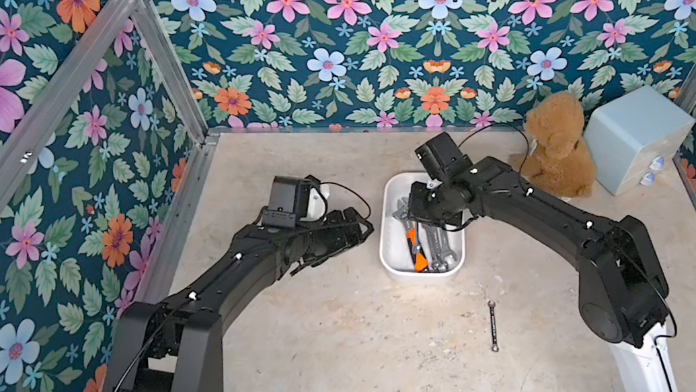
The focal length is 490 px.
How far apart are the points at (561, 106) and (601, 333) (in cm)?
52.4
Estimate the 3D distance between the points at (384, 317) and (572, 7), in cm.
72.8
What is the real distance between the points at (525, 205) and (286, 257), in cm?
33.0
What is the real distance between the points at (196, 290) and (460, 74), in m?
0.798
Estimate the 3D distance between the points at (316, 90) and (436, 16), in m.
0.342
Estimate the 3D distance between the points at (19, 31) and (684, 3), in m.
1.171
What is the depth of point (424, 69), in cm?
114.1
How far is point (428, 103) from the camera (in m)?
1.215
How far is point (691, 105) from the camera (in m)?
1.169
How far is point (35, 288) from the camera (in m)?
0.754
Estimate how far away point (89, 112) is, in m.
0.874
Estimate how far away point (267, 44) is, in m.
1.080
